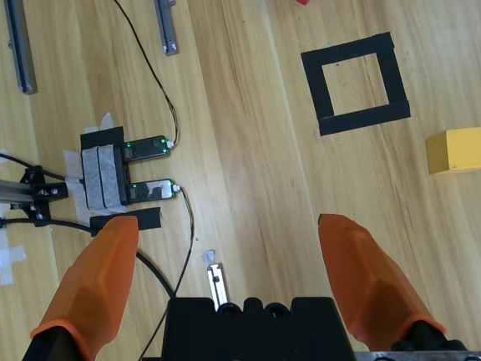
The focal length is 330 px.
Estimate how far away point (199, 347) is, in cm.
7.1
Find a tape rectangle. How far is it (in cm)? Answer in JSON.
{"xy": [362, 121], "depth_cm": 37.2}
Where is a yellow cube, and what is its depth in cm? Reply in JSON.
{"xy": [454, 150], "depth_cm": 32.5}
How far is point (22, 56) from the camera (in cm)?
40.8
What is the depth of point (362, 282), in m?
0.109
